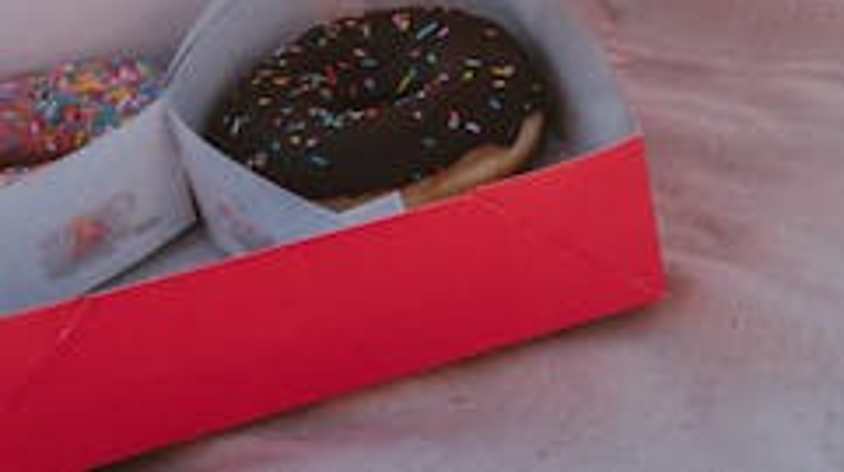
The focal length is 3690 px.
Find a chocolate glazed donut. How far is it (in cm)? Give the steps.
Position in the image: (386, 106)
Opposite edges: (208, 127), (544, 89)
Apparent size = sqrt((544 - 208)**2 + (127 - 89)**2) = 338 px
Real size ~ 9.9 cm
Depth = focal length * real size / apparent size = 3690 * 9.9 / 338 = 108.1 cm
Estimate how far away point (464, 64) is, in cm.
108.9
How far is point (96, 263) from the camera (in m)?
1.061
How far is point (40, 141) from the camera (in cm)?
111.7
